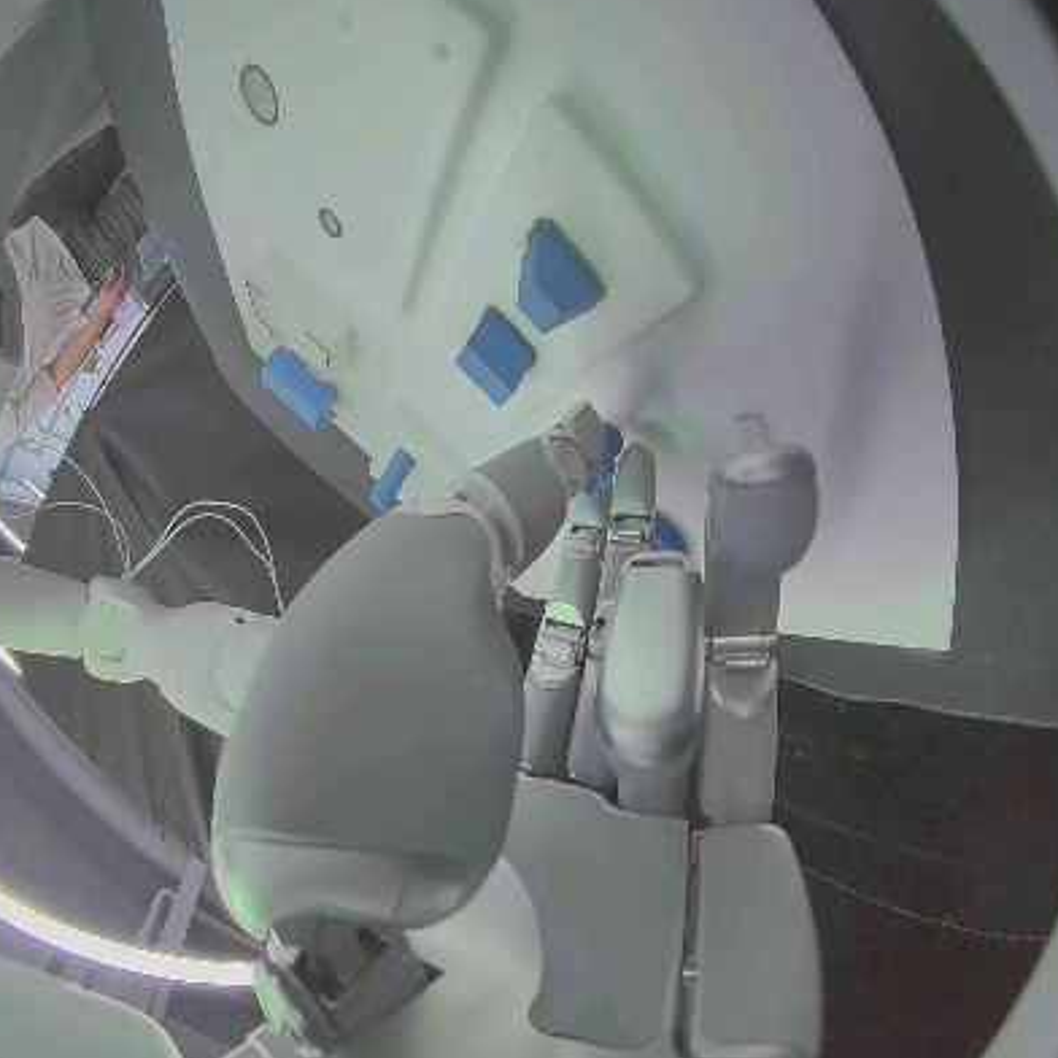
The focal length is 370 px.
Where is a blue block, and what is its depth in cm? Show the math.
Location: (557, 284)
Endpoints: (527, 255), (578, 314)
Size in pixels = sqrt((578 - 527)^2 + (314 - 255)^2) = 78 px
Real size: about 1.8 cm
Depth = focal length * real size / size in pixels = 370 * 1.8 / 78 = 8.5 cm
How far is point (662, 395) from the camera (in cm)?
11.4
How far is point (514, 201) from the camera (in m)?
0.08
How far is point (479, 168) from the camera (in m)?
0.08
